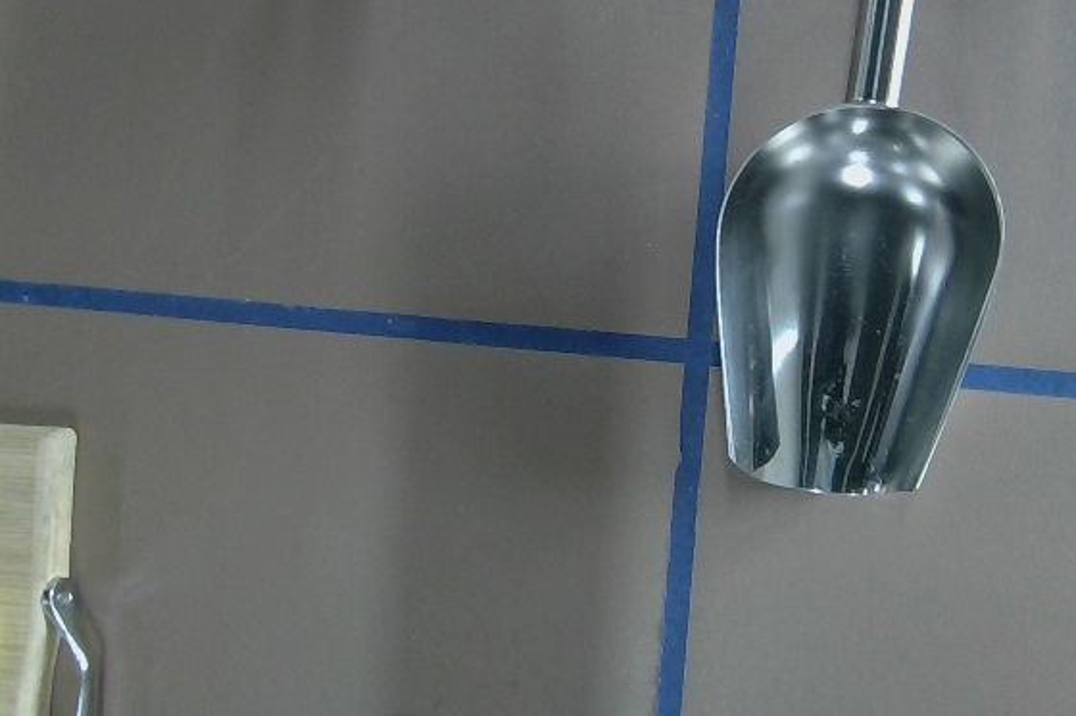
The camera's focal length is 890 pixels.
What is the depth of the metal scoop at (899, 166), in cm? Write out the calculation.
Real span ≈ 7.6 cm
Endpoints: (779, 133), (996, 194)
Apparent span = √((996 - 779)² + (194 - 133)²) = 225 px
Distance from the camera = focal length · real span / apparent span = 890 · 7.6 / 225 = 30.1 cm
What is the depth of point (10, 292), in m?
0.384
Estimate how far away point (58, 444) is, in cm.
36.9
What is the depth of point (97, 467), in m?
0.377
